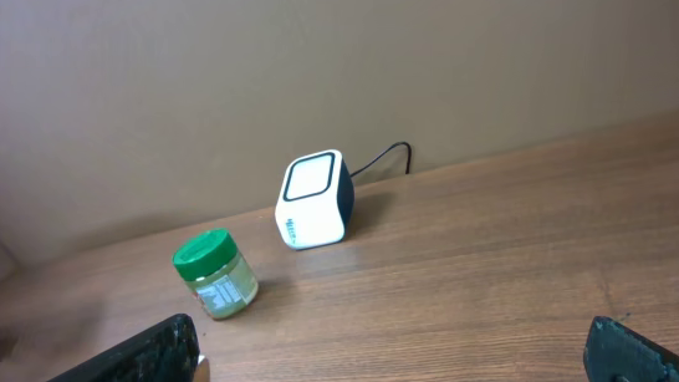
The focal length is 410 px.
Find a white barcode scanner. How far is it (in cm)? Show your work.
Location: (316, 193)
Edges: (277, 207), (353, 192)
Size in the image = √((353 − 277)² + (207 − 192)²) = 77 px
Actual size ≈ 10.6 cm
Distance = focal length × actual size ÷ size in the image = 410 × 10.6 ÷ 77 = 56.4 cm
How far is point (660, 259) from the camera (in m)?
0.333
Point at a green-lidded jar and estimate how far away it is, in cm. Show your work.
Location: (212, 266)
Edges: (195, 238), (238, 311)
Size in the image = √((238 − 195)² + (311 − 238)²) = 85 px
Actual size ≈ 9.5 cm
Distance = focal length × actual size ÷ size in the image = 410 × 9.5 ÷ 85 = 45.8 cm
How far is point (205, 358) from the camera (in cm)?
40.2
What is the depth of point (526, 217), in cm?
44.3
